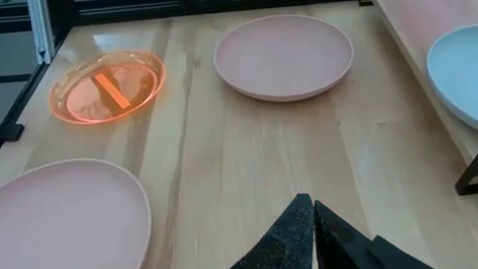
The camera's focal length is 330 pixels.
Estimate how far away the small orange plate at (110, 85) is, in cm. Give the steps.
True size ≈ 15.5 cm
Edges: (53, 111), (162, 64)
Apparent size = √((162 - 53)² + (111 - 64)²) = 119 px
Depth = focal length × true size / apparent size = 330 × 15.5 / 119 = 43.0 cm
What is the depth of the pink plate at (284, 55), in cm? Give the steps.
True size ≈ 18.8 cm
Edges: (214, 58), (352, 58)
Apparent size = 352 - 214 = 138 px
Depth = focal length × true size / apparent size = 330 × 18.8 / 138 = 45.0 cm
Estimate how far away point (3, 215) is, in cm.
32.7
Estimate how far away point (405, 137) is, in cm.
37.7
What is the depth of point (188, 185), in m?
0.348
